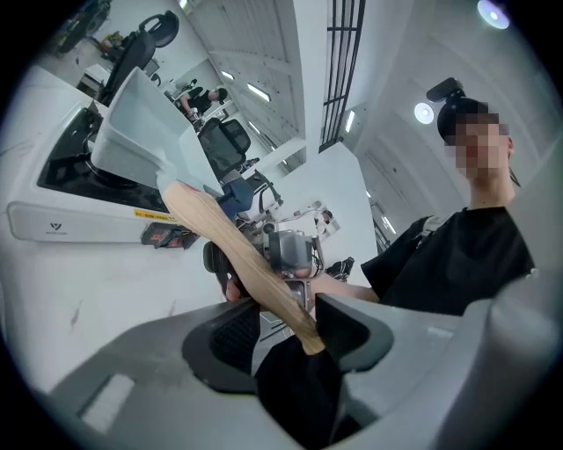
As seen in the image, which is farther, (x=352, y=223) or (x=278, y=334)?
(x=352, y=223)

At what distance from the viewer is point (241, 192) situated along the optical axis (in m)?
1.458

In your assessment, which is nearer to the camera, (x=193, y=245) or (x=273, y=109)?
(x=193, y=245)

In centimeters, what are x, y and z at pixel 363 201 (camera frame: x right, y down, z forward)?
(213.4, -65.8, 319.5)

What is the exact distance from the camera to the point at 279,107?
2856mm

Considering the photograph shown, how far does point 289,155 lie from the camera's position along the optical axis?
2.826 m

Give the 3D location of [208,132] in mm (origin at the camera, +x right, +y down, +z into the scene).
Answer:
(-632, -799, 897)

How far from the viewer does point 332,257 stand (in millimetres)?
3175

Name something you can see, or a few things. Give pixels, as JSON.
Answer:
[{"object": "black cooktop", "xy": [65, 166]}, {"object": "handle", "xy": [238, 256]}]

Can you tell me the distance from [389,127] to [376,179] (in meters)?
2.574

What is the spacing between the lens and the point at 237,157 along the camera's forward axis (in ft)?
3.916

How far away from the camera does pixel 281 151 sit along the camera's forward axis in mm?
2749

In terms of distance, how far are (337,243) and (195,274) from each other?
3.034 m

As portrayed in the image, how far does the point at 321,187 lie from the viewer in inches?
133.85

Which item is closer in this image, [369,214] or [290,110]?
[290,110]

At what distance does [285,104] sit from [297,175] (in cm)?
187.2

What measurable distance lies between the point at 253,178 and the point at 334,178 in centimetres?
225.1

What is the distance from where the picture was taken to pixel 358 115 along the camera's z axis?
346.5cm
